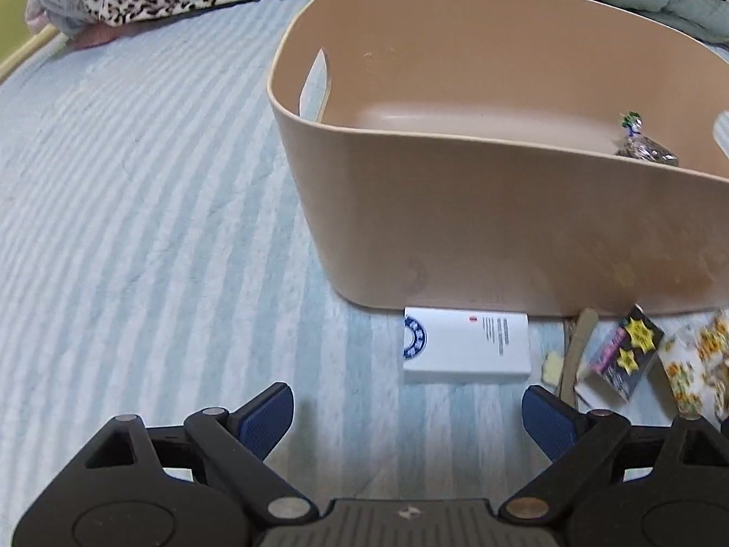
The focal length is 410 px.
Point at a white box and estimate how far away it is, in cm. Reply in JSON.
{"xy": [465, 345], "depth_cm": 18.1}
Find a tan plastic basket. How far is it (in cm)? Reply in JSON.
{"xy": [517, 220], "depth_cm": 13.2}
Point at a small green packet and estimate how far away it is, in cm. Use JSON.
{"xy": [645, 146], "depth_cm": 26.0}
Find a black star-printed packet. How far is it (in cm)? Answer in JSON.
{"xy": [623, 358], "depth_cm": 16.6}
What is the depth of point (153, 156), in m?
0.266
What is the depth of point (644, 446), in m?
0.081
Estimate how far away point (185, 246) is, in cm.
21.9
